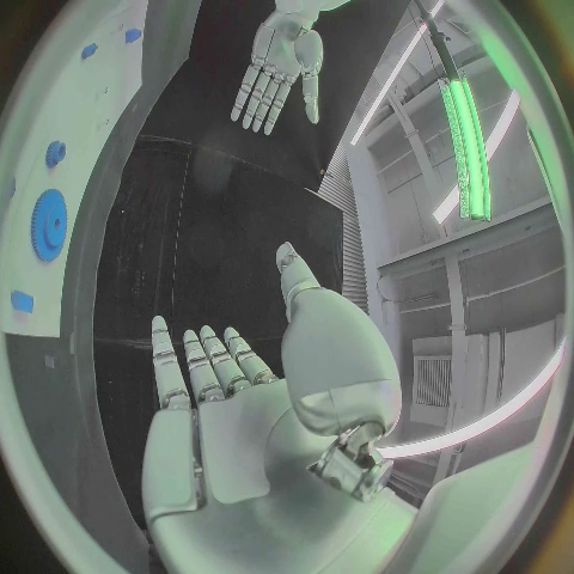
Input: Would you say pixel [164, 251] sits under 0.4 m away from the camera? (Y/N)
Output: N
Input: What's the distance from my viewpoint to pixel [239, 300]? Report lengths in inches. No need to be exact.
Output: About 32 in.
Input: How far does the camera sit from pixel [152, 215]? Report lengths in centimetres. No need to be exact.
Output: Pixel [152, 215] sits about 58 cm away.
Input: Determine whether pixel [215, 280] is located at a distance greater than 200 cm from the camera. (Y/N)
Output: N
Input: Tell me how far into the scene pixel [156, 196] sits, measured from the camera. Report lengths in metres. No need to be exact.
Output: Roughly 0.58 m from the viewpoint.
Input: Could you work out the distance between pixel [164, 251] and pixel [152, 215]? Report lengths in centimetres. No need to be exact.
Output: About 15 cm apart.
